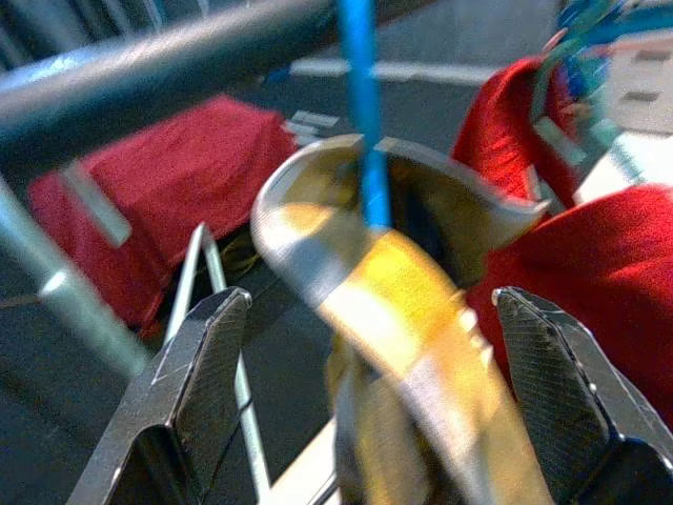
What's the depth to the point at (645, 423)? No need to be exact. Around 7 cm.
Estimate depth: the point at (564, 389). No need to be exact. Around 8 cm.
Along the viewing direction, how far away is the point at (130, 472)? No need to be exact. Around 7 cm.
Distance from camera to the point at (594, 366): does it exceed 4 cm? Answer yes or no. Yes.
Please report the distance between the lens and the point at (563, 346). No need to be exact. Around 8 cm.
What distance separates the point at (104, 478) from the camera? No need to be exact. Around 6 cm.
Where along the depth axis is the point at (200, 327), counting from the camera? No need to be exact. Around 8 cm.
